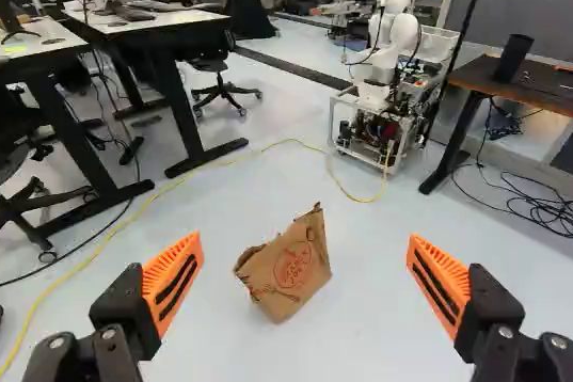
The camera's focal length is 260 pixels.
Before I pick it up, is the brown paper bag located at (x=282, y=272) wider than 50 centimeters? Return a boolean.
false
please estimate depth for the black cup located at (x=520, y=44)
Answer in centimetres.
94.2 centimeters
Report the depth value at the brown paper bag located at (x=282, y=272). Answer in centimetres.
88.9 centimeters
